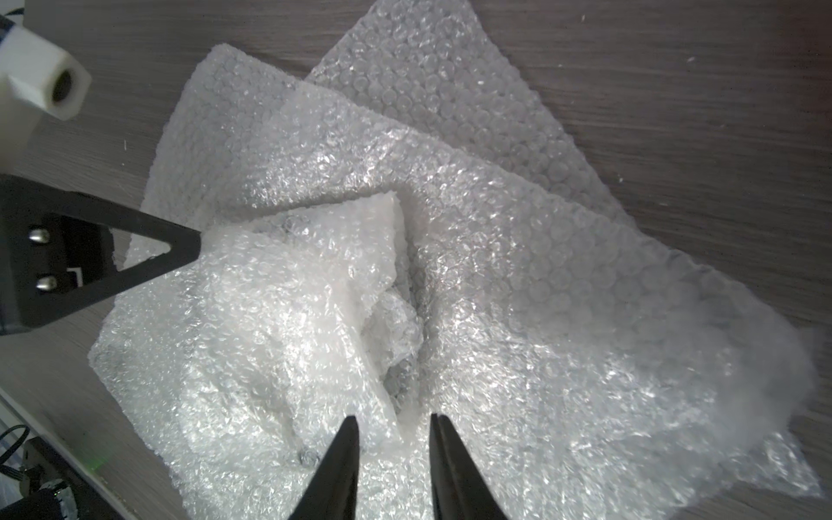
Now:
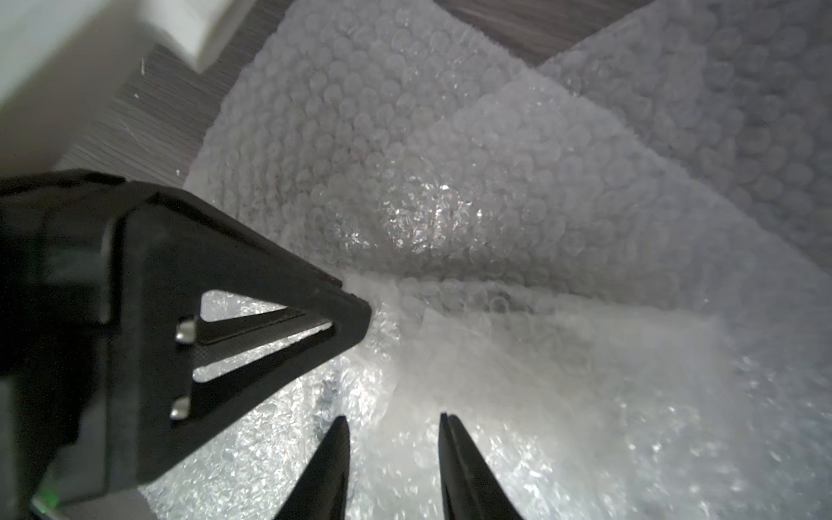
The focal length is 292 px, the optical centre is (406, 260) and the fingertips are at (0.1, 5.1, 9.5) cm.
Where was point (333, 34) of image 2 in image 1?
[203, 91]
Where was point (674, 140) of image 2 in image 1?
[384, 96]
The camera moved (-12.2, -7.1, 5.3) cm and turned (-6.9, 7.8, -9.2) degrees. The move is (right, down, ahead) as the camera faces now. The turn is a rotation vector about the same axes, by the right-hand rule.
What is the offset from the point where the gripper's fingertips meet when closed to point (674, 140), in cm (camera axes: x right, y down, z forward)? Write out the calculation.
Match in image 1: (384, 96)
Lens distortion: small
Corrected for the turn = (384, 96) rotated by (6.9, -7.8, 9.2) degrees = (372, 38)
Shift in x = 372 − 674 = -302 px
Pixels from centre = 372 − 406 = -34 px
Depth = (focal length × move right − pixels from centre × move ahead) / shift = (292 × (-12.2) − (-34) × 5.3) / (-302) = (-3562.4 − (-180.2)) / (-302) = -3382.2 / (-302) = 11.2 cm
Right of the camera ≈ 10.3 cm
Down from the camera ≈ -4.3 cm
Offset = (right, down, depth) − fingertips = (10.3, -4.3, 11.2) − (0.1, 5.1, 9.5) = (10.2, -9.4, 1.7) cm
Between the fingers? no
